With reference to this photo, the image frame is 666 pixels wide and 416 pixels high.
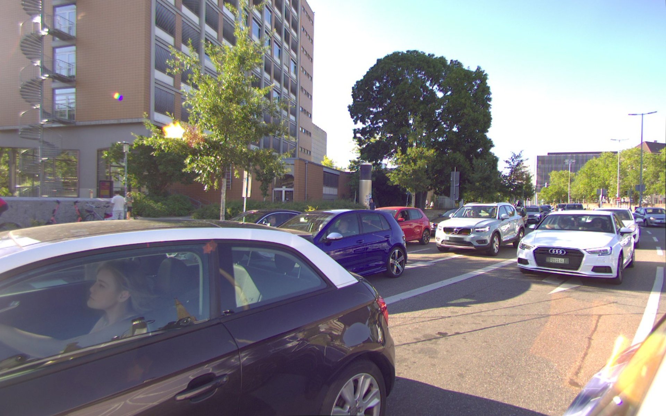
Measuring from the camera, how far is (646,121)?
133 ft

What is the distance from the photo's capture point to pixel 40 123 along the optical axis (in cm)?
2902

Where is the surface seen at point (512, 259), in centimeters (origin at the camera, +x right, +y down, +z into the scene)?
(503, 146, 940)

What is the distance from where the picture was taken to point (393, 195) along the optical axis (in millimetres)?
50669

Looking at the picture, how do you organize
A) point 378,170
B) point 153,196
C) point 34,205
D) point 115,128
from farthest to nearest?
point 378,170 > point 115,128 > point 153,196 > point 34,205

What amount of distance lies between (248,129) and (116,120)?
2440cm

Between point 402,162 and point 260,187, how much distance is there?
10938 mm

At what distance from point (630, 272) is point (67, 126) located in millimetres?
39354

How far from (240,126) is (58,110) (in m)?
27.1

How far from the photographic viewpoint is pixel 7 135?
33.5 metres

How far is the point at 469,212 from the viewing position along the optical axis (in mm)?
12524

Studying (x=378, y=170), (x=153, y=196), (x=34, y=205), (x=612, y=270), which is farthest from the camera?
(x=378, y=170)

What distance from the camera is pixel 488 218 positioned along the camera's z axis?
10.7m

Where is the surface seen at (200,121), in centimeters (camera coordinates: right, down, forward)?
(-376, -233, 1008)

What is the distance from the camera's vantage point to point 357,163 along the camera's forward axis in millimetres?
30225

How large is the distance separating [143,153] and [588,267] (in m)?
28.4

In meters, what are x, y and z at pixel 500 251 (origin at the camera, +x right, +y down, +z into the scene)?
(5.24, 1.40, 10.52)

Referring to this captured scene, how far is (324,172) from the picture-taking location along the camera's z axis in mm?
37130

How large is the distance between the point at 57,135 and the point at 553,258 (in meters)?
39.2

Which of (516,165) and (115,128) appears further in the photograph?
(516,165)

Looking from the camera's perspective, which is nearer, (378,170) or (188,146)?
(188,146)

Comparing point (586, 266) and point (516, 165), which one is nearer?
point (586, 266)

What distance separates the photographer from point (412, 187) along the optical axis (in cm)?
1869
